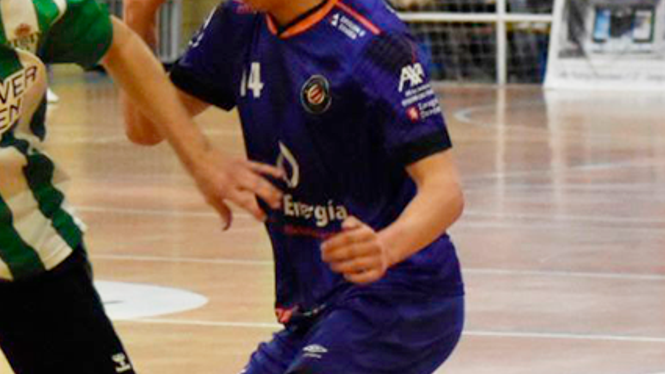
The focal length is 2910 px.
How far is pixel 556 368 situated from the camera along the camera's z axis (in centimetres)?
933

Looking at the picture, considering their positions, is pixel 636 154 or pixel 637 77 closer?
pixel 636 154

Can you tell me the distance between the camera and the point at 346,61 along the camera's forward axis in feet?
16.4

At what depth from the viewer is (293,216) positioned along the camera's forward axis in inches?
202

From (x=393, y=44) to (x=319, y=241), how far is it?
0.37 metres

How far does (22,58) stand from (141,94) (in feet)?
0.75

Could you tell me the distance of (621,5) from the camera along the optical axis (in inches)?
1116

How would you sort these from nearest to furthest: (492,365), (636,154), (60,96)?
(492,365) < (636,154) < (60,96)

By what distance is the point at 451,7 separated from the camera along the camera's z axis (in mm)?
29814

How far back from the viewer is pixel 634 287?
1177 cm

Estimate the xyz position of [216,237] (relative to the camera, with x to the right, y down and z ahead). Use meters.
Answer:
(-0.55, 0.24, 13.88)

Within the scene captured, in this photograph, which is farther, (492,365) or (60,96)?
(60,96)

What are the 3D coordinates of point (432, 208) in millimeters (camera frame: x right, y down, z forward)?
(166, 36, 4832)

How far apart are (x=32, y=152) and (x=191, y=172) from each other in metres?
0.37

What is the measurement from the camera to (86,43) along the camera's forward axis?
5.32 m

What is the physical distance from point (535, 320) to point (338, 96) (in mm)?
5708

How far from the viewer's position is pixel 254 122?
5184 millimetres

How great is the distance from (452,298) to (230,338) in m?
4.97

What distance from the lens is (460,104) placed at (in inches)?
1014

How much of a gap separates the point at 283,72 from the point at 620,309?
6042mm

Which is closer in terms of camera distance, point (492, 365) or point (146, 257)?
point (492, 365)

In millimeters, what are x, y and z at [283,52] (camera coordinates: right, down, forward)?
(-85, -236, 5112)

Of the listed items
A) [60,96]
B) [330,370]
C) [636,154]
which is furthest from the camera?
[60,96]
